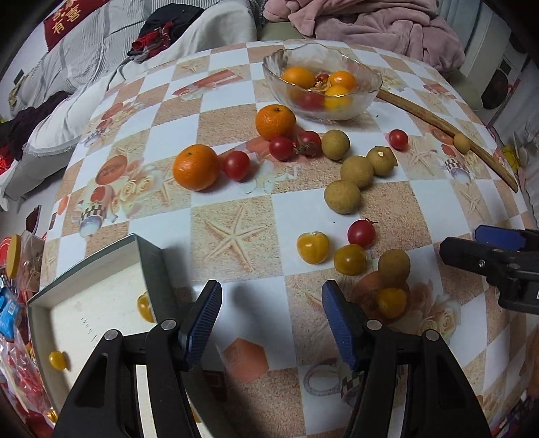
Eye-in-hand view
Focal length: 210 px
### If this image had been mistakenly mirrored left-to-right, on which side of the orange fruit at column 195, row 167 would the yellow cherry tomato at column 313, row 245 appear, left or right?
left

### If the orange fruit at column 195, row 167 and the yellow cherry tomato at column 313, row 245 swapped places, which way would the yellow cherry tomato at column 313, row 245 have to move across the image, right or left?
left

